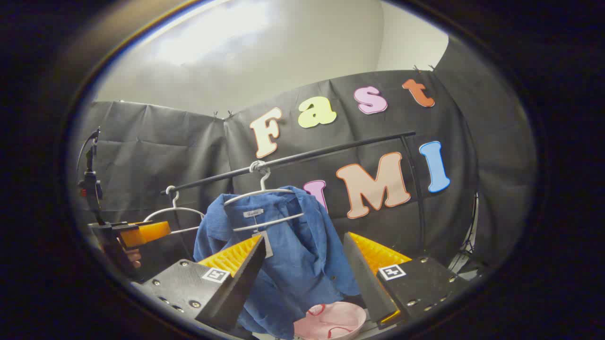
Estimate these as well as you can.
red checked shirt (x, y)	No red checked shirt in this image
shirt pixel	(298,255)
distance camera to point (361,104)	78.1 cm
